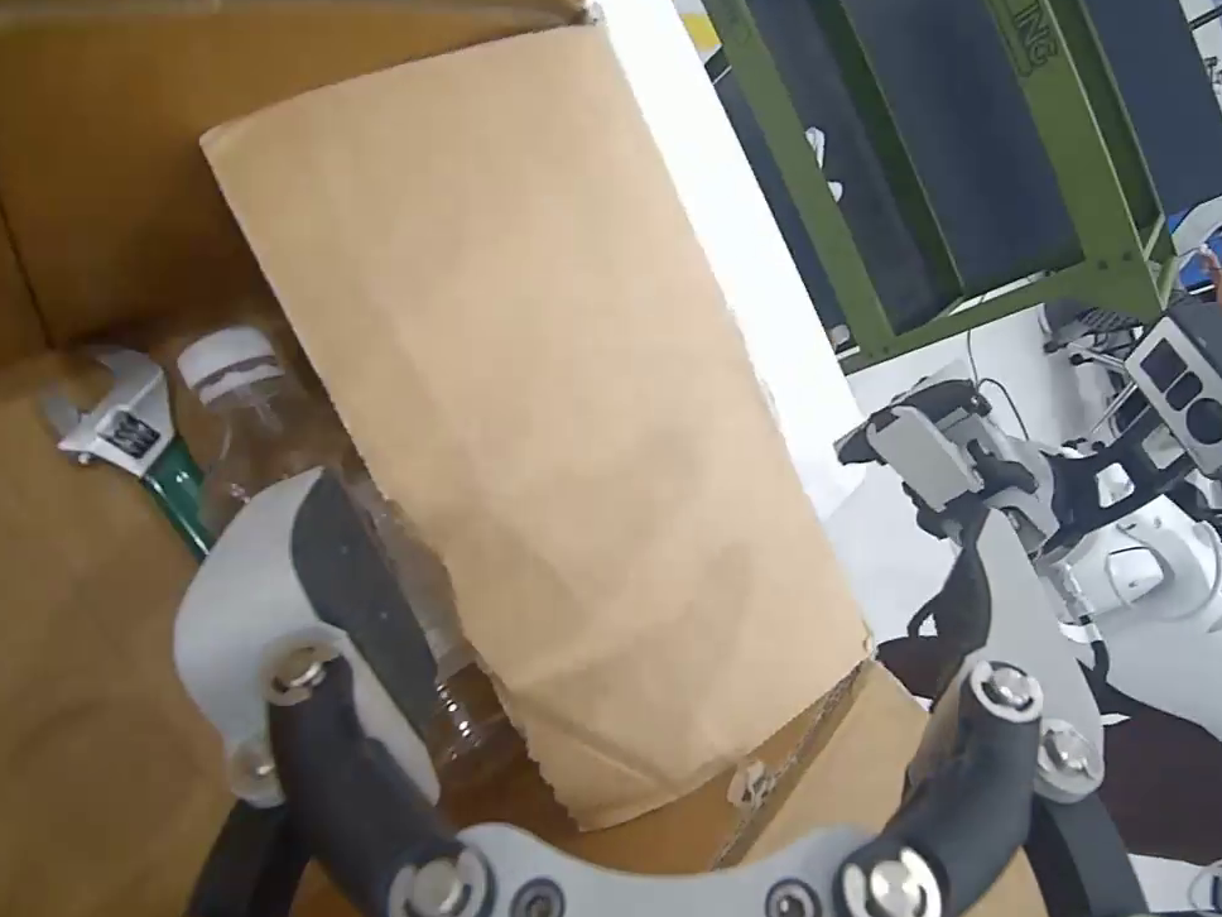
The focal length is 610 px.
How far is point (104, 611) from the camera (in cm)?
20.5
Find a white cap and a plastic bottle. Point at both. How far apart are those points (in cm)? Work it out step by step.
White cap: pixel (236, 355), depth ≈ 21.1 cm
Plastic bottle: pixel (275, 430), depth ≈ 22.6 cm
Gap in the image plane ≈ 2.6 cm
Depth gap = 22.6 − 21.1 = 1.5 cm
Distance = √(gap in the image plane² + depth gap²) = √(2.6² + 1.5²) = 3.0 cm
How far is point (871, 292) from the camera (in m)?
0.91
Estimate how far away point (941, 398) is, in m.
0.27
